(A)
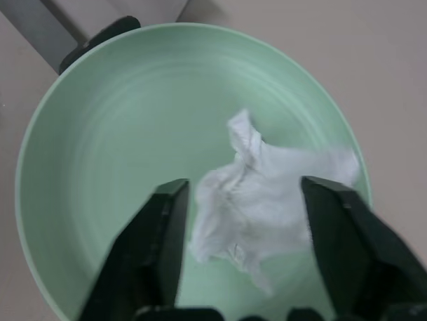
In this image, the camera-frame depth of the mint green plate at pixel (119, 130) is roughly 0.166 metres.
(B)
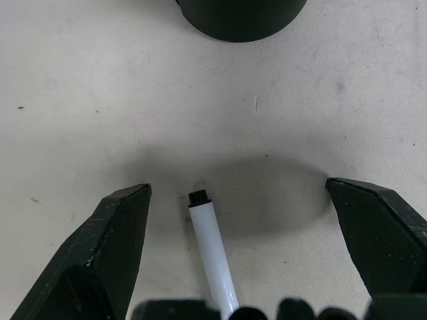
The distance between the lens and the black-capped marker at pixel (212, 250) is 0.106 metres.
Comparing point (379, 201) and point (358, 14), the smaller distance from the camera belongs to point (379, 201).
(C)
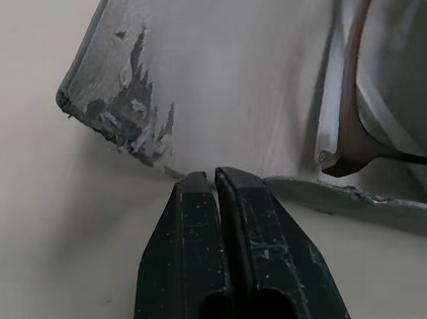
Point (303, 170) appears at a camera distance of 0.114 metres.
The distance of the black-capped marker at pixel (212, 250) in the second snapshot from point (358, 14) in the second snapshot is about 0.117 metres.
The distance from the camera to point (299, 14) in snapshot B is 0.112 metres.
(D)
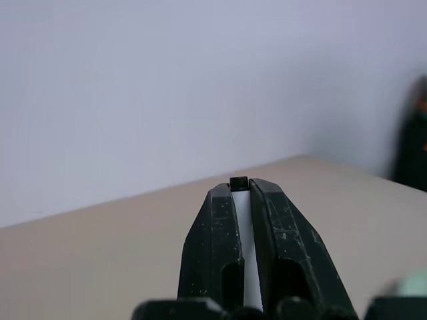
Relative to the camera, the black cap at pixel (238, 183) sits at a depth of 0.096 metres.
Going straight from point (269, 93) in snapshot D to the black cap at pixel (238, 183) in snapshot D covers 0.780 metres.
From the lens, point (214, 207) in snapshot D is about 0.075 metres away.
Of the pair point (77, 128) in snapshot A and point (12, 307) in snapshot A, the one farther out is point (77, 128) in snapshot A.
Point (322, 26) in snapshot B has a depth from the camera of 0.112 metres.
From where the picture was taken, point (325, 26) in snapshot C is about 0.130 metres away.
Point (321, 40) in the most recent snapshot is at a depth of 0.843 metres.
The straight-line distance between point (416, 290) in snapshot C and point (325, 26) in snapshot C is 0.080 metres.
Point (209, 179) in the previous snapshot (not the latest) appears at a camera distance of 0.113 metres.
